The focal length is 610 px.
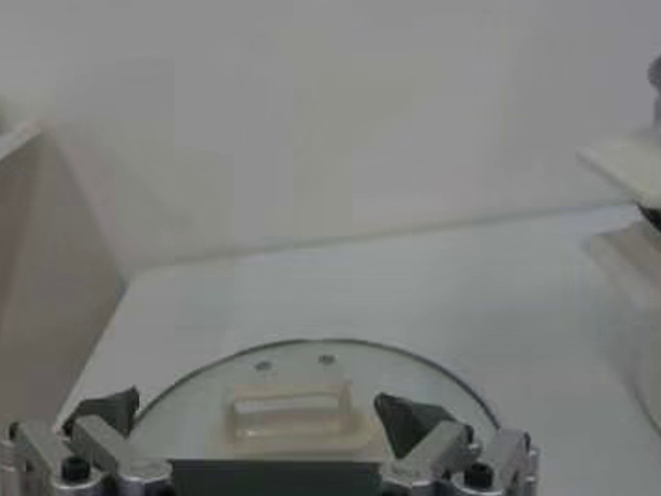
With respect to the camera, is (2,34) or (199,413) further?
(2,34)

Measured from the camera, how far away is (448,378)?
19.38 inches

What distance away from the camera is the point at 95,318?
78.8 cm

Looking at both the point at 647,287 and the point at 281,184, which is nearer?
the point at 647,287

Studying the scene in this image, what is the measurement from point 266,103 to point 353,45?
109mm

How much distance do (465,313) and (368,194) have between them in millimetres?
200

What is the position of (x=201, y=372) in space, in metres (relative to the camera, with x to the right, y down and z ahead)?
(-0.114, 0.110, 0.528)

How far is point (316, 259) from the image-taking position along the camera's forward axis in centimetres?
69.9

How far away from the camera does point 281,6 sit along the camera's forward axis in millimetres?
623

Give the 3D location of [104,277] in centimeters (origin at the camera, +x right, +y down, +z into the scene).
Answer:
(-29.4, 3.9, 76.2)

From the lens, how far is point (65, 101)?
661 mm

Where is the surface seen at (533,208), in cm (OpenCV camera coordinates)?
(22.1, -4.3, 72.0)

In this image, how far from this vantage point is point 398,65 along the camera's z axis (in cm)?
65.0

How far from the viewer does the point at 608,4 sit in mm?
626

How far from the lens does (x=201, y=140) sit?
2.241 ft

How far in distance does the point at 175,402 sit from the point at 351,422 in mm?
169

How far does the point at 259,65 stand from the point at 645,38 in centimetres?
37.7

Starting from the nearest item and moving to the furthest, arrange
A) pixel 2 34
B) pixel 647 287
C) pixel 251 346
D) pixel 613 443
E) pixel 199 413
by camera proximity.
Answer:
pixel 647 287 → pixel 613 443 → pixel 199 413 → pixel 251 346 → pixel 2 34

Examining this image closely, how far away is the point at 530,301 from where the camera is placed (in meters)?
0.572

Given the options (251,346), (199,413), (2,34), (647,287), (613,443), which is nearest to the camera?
(647,287)

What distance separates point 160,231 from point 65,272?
148 millimetres

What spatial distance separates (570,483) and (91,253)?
1.922ft

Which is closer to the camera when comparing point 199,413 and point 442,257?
point 199,413
